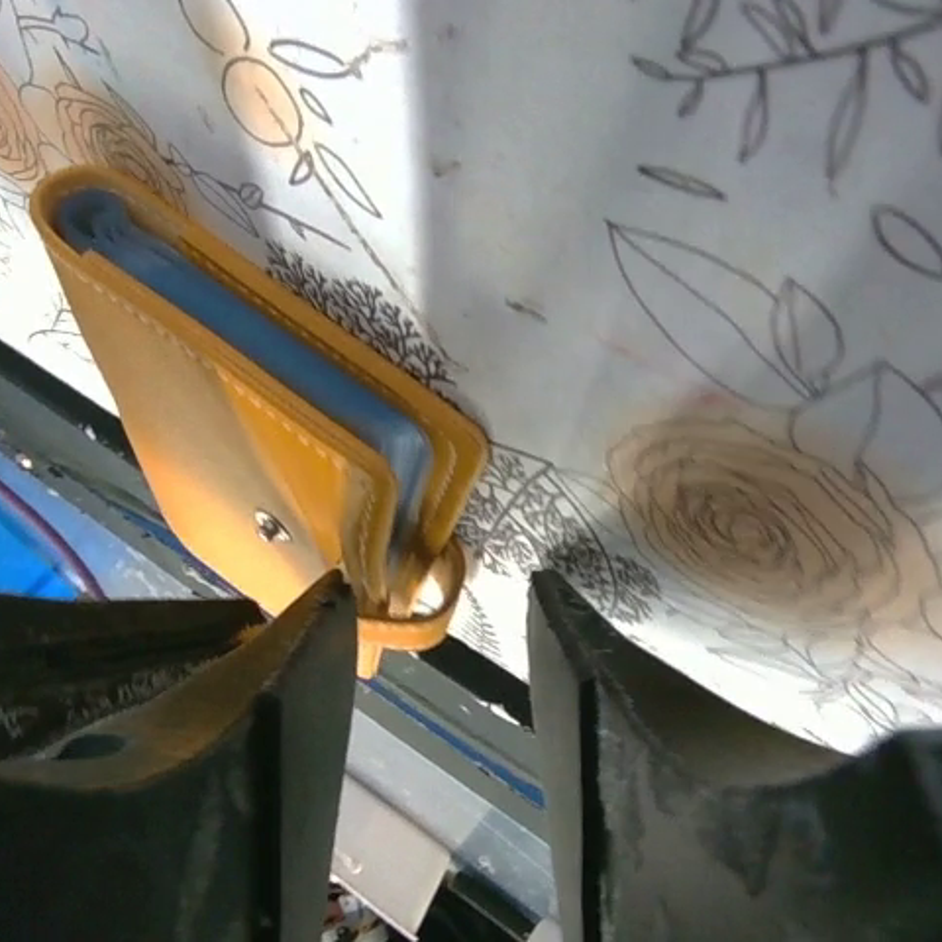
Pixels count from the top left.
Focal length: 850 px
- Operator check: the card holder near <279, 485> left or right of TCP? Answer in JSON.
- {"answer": "left"}
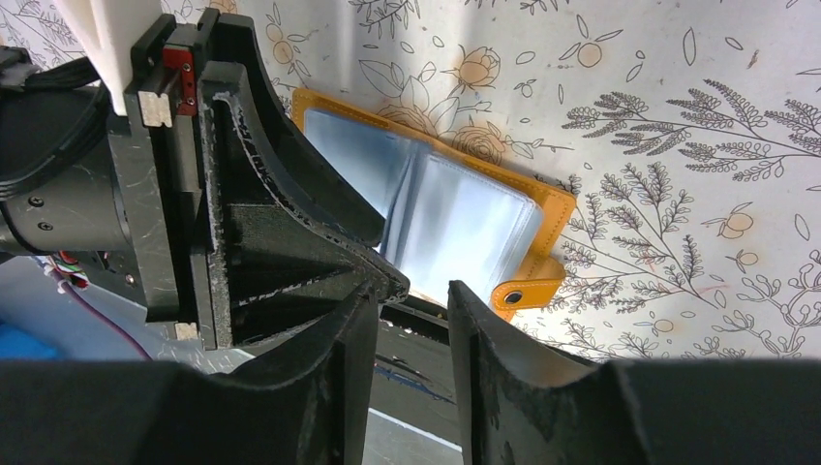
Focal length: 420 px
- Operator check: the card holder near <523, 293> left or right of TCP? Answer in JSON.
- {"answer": "right"}
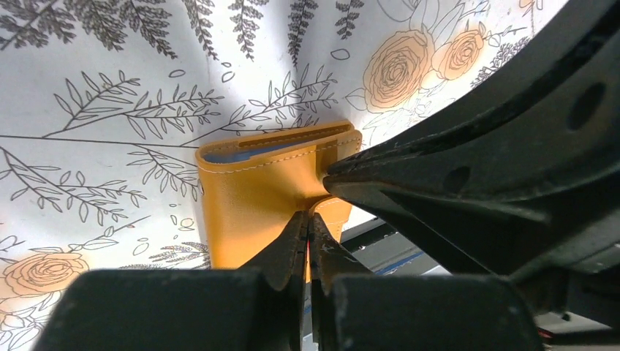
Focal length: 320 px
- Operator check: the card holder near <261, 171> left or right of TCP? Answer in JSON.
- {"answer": "left"}
